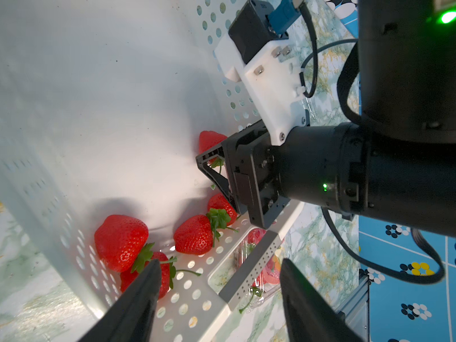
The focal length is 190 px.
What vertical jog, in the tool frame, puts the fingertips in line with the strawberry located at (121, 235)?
1.6 in down.
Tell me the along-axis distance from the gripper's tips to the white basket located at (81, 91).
4.4 in.
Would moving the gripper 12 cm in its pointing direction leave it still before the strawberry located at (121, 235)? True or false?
False.
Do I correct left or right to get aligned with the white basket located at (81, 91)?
Left.
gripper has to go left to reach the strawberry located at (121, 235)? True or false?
True.
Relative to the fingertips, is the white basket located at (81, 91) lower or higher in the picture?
Higher.
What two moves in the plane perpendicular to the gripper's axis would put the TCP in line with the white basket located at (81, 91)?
4.7 in left, then 2.5 in up.
